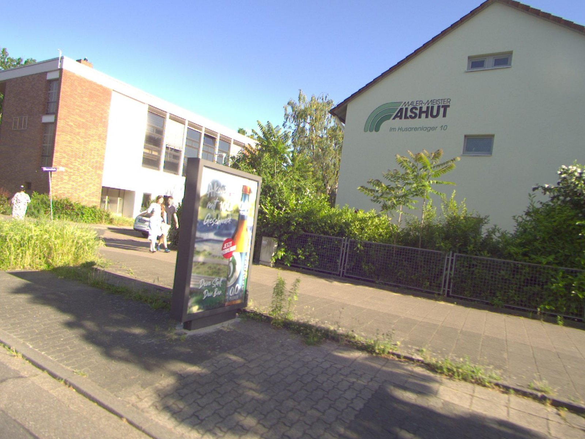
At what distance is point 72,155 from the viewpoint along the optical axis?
25.0m

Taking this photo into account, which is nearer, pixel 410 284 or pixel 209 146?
pixel 410 284

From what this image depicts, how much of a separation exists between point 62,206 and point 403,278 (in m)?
19.9

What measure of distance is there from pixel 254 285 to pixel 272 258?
9.13 feet

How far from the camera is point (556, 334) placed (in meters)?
6.02

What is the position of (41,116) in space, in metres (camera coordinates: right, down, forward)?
(-17.45, -6.85, 25.11)

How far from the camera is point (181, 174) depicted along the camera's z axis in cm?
3366

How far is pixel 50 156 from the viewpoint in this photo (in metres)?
24.1

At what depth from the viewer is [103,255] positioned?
28.8 ft

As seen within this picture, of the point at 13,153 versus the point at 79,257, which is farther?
the point at 13,153

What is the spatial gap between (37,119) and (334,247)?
25732 millimetres

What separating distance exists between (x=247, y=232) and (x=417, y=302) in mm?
4169

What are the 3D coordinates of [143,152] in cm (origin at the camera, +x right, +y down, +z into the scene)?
(-1241, -536, 3016)

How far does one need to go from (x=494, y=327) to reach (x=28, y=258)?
27.7ft

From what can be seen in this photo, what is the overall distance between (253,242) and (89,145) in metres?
25.6

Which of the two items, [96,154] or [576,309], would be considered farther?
[96,154]

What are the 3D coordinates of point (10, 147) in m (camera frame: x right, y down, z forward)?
(-21.30, -5.23, 27.16)

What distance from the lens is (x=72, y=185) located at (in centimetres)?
2516

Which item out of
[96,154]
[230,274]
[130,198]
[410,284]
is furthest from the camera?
[130,198]

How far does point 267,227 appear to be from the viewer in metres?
10.4

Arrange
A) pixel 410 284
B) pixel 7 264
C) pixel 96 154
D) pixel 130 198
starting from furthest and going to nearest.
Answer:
pixel 130 198 > pixel 96 154 > pixel 410 284 > pixel 7 264

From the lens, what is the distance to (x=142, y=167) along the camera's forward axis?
3001cm

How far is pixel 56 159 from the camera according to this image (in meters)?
24.1
